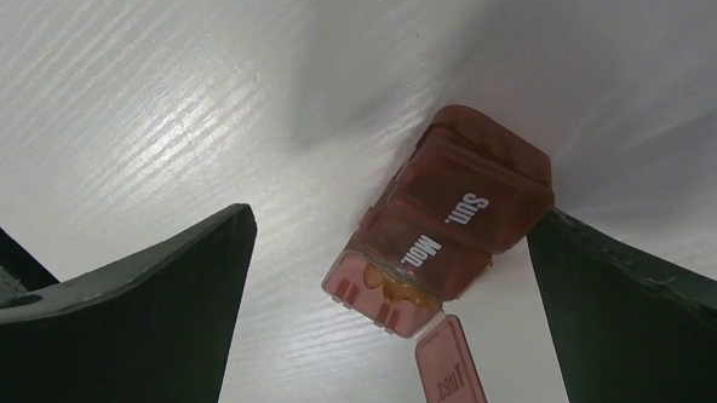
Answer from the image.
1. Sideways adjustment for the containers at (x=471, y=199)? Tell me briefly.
Measured sideways from the fingers, the position of the containers at (x=471, y=199) is 2.2 cm right.
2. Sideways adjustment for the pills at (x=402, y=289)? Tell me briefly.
Measured sideways from the fingers, the position of the pills at (x=402, y=289) is 0.4 cm right.
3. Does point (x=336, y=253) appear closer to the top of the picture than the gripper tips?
No.
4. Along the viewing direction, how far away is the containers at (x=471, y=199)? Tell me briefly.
The range from the camera to the containers at (x=471, y=199) is 12.4 cm.
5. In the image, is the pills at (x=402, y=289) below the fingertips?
Yes.
